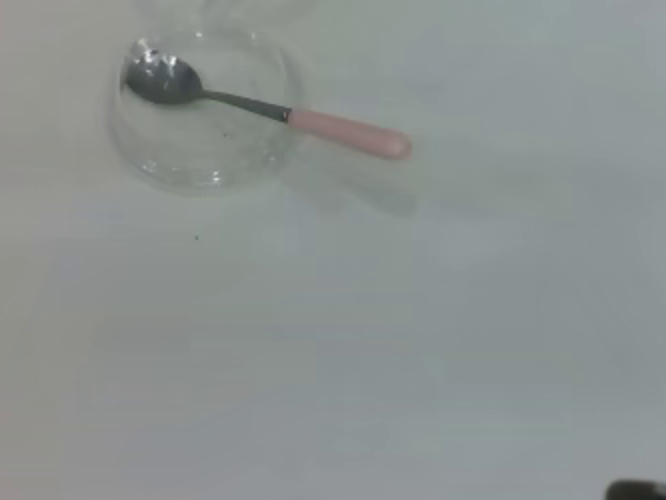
Along the camera's viewing axis, the spoon at column 347, row 131 is 52 centimeters out.
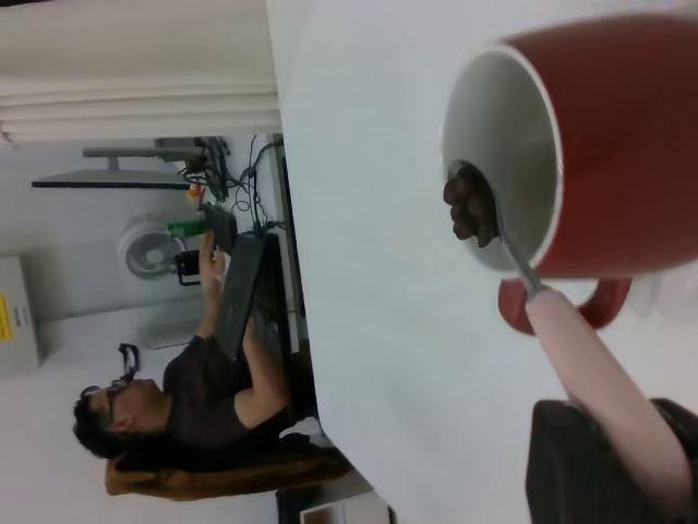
Along the camera's viewing axis, the seated person at column 207, row 399 is 191 centimeters out.
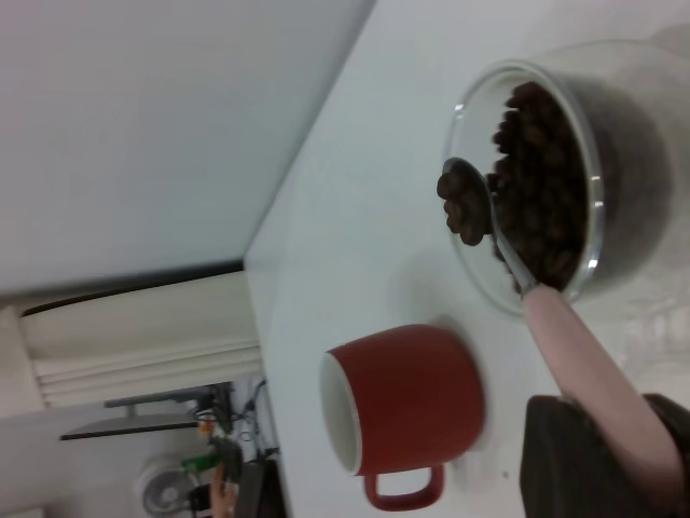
Along the camera's viewing axis, the coffee cup at column 415, row 394 is 39 centimeters out.
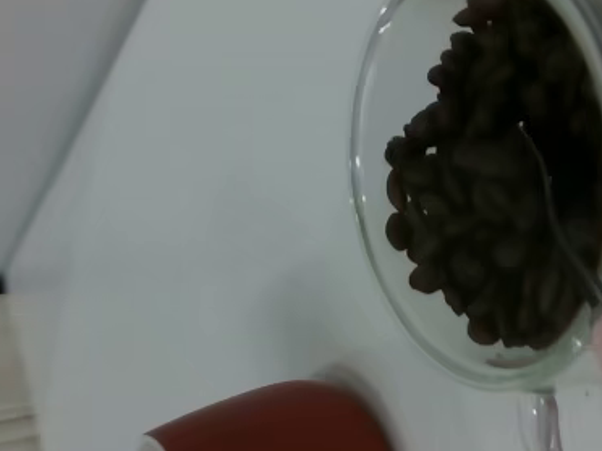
Along the camera's viewing axis, the point at column 330, row 306 is 41 centimeters out.
